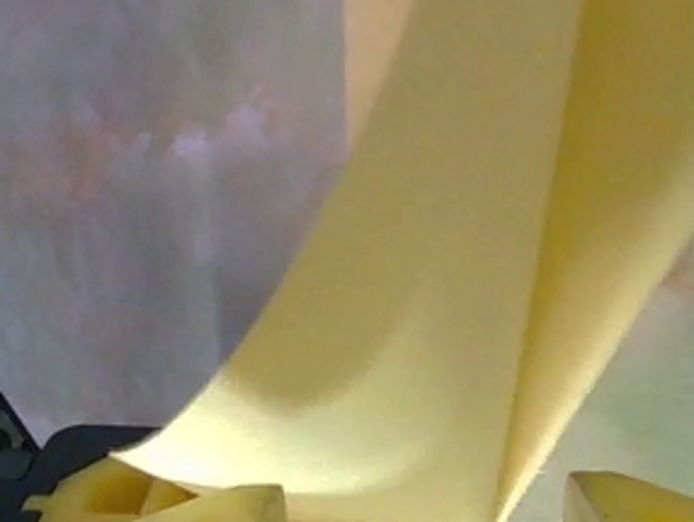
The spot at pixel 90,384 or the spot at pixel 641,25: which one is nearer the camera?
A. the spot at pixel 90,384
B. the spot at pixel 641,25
B. the spot at pixel 641,25
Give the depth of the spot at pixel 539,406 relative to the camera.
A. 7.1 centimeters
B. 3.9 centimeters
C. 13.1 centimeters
C. 13.1 centimeters
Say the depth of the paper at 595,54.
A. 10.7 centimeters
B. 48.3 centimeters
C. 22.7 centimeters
A. 10.7 centimeters
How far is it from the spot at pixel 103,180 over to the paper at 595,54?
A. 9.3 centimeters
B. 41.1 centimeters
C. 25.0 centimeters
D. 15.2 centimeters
D. 15.2 centimeters
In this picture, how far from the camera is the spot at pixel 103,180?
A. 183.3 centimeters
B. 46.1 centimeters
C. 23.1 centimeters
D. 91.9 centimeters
C. 23.1 centimeters
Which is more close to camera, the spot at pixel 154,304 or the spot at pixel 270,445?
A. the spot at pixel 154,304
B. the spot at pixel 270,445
B. the spot at pixel 270,445
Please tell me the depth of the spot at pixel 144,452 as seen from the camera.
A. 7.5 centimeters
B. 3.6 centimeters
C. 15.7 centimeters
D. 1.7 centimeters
C. 15.7 centimeters
